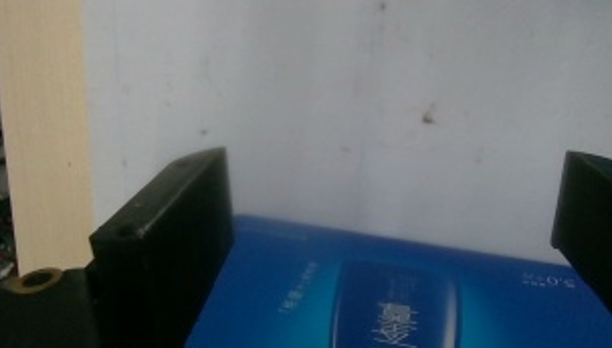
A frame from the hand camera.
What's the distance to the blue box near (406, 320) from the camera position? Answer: As far as I can tell, the blue box near (406, 320) is 8.1 inches from the camera.
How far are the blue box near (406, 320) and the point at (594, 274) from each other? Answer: Straight-line distance, the blue box near (406, 320) to the point at (594, 274): 5.1 inches.
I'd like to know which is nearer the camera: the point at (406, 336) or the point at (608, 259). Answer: Between the point at (608, 259) and the point at (406, 336), the nearer to the camera turns out to be the point at (608, 259).
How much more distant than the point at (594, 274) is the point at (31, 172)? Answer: Taking the point at (594, 274) as the reference, the point at (31, 172) is farther away by 11.8 inches.
